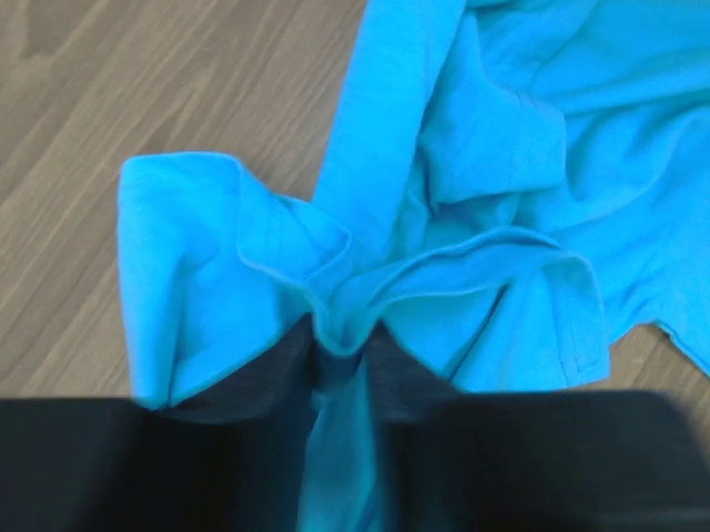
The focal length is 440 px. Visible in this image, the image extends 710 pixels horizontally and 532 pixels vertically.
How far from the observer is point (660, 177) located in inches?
8.14

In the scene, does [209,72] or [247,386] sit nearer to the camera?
[247,386]

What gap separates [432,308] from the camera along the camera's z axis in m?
0.18

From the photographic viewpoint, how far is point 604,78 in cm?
20.4

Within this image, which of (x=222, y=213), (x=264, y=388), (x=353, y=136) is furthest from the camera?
(x=222, y=213)

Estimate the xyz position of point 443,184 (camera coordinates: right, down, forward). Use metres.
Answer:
(0.035, -0.036, 0.177)

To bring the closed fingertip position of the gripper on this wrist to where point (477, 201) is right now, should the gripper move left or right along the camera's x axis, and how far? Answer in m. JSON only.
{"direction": "right", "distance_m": 0.056}

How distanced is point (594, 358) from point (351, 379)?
11.9 centimetres

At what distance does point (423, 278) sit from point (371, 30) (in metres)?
0.09

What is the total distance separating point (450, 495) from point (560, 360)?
7.56 inches

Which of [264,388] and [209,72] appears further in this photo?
[209,72]

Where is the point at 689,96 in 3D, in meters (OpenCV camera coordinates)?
(0.151, -0.080, 0.196)

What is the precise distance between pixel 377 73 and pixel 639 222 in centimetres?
14.6

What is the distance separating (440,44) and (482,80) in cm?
2.1

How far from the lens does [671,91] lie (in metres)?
0.19

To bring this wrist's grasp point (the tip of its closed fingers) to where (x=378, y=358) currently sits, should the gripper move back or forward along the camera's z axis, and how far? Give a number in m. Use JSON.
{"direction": "back", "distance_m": 0.050}

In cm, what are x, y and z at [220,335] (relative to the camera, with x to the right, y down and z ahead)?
(-6.0, 2.7, 18.9)

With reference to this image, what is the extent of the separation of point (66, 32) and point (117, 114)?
44 mm

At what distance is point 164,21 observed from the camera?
20.0 cm

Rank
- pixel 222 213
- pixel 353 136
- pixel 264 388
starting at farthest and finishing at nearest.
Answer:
pixel 222 213 > pixel 353 136 > pixel 264 388

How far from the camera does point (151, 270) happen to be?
173mm

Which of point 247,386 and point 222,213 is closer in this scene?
point 247,386

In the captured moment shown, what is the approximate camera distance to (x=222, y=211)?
0.618 ft

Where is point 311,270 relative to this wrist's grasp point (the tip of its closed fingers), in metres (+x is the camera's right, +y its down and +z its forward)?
(-0.013, -0.017, 0.024)

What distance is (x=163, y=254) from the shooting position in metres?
0.18

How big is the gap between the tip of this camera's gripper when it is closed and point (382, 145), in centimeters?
6.7

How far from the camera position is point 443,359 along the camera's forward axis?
18.7 cm
